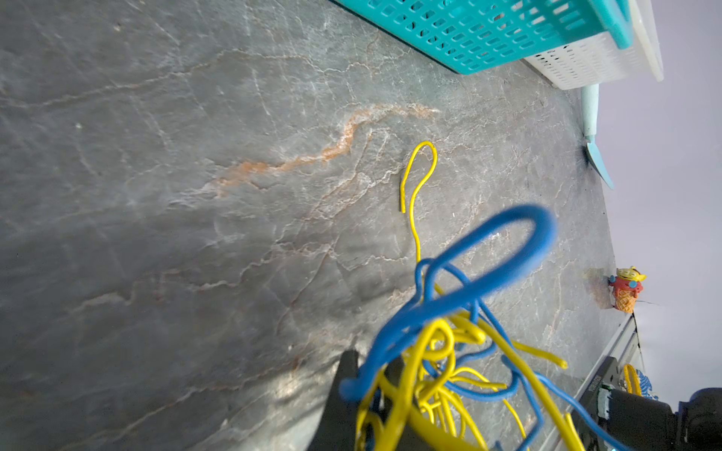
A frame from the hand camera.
[request] Which object has the greater depth, the surface at (295, 263) or the surface at (569, 276)?
[reply] The surface at (569, 276)
[request] Given the surface at (514, 186) and the surface at (342, 282), return the one closer to the camera.
[reply] The surface at (342, 282)
[request] Nearer to camera: the surface at (342, 261), or the surface at (253, 299)?
[reply] The surface at (253, 299)
[request] How much distance lies between the surface at (253, 299) and the surface at (342, 282), point to point, in inches?
[reply] 1.8 inches
